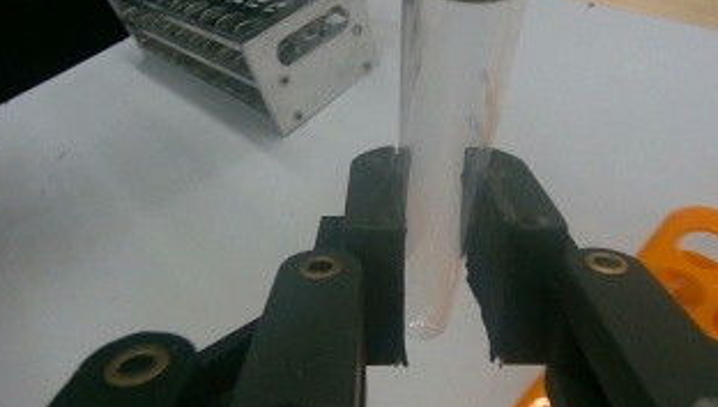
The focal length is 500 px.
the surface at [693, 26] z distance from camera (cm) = 33.0
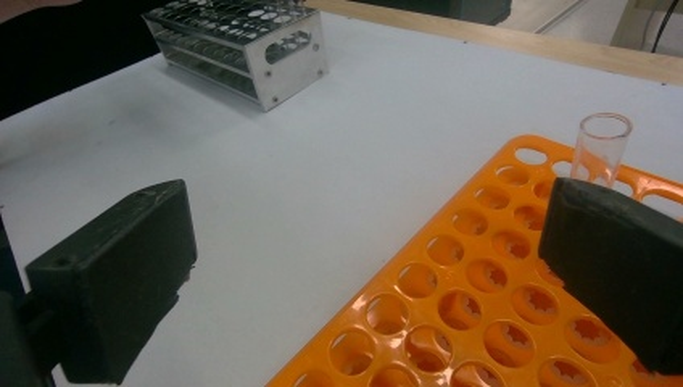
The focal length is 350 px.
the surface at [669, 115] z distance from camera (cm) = 28.7
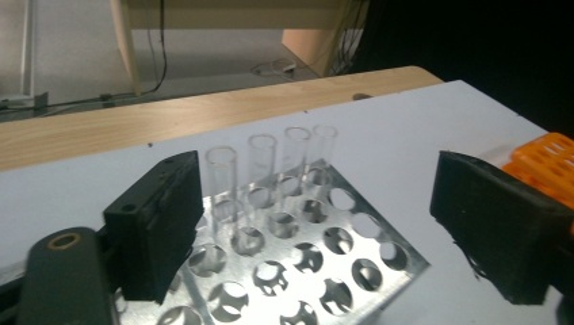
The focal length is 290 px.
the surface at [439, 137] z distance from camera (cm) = 42.1
